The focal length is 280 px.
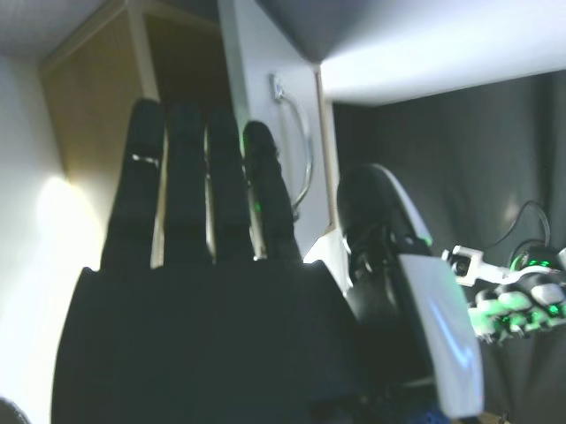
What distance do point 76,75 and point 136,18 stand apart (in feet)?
0.414

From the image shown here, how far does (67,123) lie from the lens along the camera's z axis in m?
0.316

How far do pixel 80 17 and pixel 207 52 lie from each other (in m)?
0.119

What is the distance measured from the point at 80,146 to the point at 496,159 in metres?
0.962

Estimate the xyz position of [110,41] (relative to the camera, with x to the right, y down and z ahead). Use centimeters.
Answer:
(-14.9, -16.1, 23.1)

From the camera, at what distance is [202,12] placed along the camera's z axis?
0.252 m

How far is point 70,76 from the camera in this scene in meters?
0.290

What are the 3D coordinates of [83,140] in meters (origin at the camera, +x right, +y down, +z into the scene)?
(-0.225, -0.098, 0.306)

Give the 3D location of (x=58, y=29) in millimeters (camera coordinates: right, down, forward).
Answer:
(-222, -195, 258)

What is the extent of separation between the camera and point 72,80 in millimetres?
290

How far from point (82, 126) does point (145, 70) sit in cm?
13.5

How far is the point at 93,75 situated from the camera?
0.859 ft

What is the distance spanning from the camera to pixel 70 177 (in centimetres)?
34.8

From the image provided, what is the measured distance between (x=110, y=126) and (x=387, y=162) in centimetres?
94.7

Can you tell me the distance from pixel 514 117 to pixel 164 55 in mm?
885

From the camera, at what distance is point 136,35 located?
0.213 m

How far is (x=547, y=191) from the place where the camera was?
0.691 meters

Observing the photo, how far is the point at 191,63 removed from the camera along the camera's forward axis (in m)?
0.256
